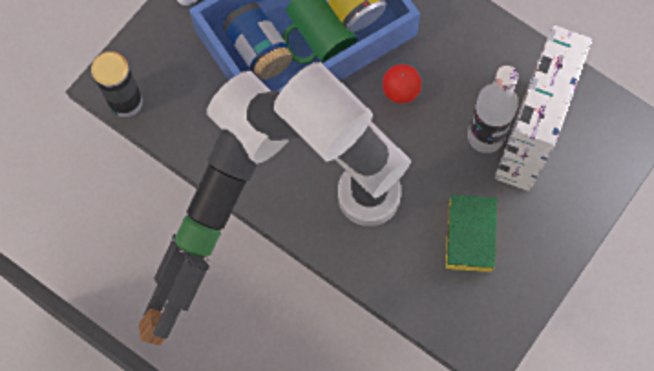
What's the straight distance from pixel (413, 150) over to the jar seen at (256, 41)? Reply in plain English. The distance is about 0.30 metres.
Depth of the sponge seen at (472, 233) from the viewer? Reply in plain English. Close to 1.65 metres.
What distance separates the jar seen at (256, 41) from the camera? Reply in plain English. Estimated at 1.70 metres.
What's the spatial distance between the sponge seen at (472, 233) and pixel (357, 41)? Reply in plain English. Around 0.36 metres.
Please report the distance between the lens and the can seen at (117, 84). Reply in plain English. It's roughly 1.63 metres from the lens.
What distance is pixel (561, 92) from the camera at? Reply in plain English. 1.52 metres.
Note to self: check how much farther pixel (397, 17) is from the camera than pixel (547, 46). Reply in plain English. Approximately 0.24 metres.
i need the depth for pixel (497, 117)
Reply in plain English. About 1.58 metres.
